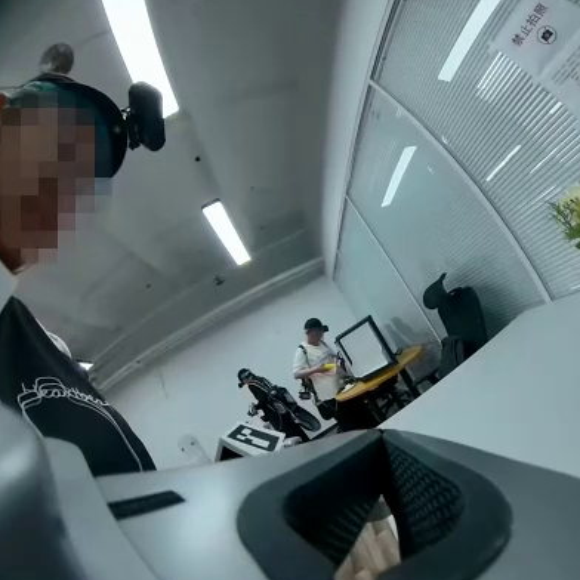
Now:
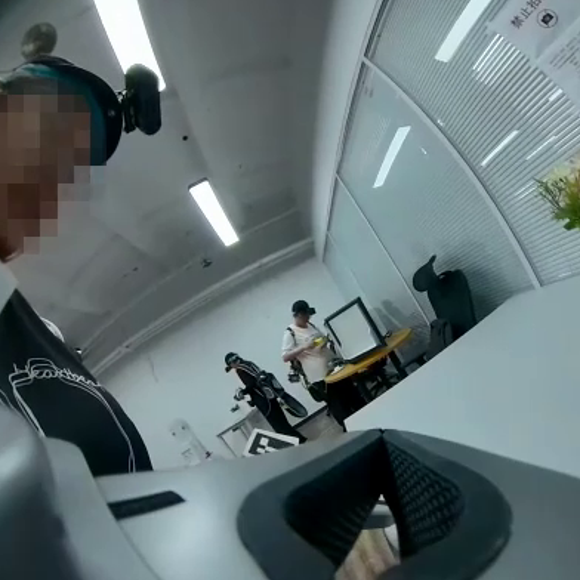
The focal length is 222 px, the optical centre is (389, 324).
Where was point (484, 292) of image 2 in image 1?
[495, 308]
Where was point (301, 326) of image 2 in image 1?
[312, 343]
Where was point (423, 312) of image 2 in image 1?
[434, 330]
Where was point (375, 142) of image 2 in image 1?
[382, 163]
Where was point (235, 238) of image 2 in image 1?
[247, 258]
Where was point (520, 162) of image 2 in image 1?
[523, 174]
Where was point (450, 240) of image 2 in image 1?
[459, 257]
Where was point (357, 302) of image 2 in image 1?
[368, 320]
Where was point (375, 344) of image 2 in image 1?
[386, 361]
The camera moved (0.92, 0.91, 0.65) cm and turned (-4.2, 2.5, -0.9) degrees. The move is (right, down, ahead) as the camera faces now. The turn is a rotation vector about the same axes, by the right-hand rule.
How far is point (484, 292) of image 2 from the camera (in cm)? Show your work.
Match in image 1: (495, 308)
Lens distortion: too large to triangulate
Depth ≈ 126.3 cm
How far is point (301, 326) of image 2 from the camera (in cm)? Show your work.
Match in image 1: (312, 343)
Lens distortion: small
Without the rotation = (312, 343) rotated by (4.2, -2.5, 0.9) degrees = (301, 326)
Disparity in x = 301 − 301 = 0 px, too small to triangulate
Depth ≈ 243.9 cm
